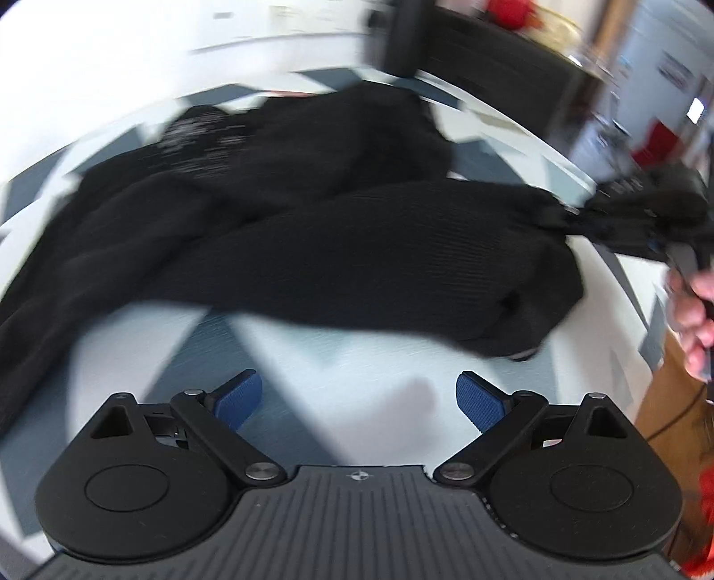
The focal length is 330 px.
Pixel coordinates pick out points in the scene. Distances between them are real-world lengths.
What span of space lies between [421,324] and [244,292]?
3.83 inches

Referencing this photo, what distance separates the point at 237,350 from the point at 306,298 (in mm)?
47

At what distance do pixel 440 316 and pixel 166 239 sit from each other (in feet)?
0.527

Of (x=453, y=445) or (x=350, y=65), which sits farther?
(x=350, y=65)

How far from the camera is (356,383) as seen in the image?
168 millimetres

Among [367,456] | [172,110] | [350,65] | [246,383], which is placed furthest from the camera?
[350,65]

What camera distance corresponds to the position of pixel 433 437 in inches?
6.13

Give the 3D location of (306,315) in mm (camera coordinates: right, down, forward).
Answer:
(-28, 11, 179)

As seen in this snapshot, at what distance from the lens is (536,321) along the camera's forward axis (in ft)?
0.596

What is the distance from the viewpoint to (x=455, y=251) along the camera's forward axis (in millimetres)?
171

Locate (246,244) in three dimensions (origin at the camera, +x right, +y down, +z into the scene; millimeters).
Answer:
(-60, -27, 170)

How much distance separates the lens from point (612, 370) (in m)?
0.199

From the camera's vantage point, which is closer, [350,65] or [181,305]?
[181,305]

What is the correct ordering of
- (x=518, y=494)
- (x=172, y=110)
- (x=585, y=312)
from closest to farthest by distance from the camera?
(x=518, y=494) → (x=585, y=312) → (x=172, y=110)

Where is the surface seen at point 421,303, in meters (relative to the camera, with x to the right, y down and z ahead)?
(0.032, 0.004, 0.173)

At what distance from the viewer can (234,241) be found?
0.561 feet

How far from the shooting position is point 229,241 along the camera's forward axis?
0.171 meters

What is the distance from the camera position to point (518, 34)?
421 millimetres

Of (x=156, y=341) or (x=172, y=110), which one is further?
(x=172, y=110)

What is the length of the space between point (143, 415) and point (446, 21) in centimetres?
70.6

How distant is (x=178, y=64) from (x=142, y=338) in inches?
14.15

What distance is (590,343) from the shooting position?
21.2 centimetres

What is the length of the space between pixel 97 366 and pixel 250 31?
430 mm
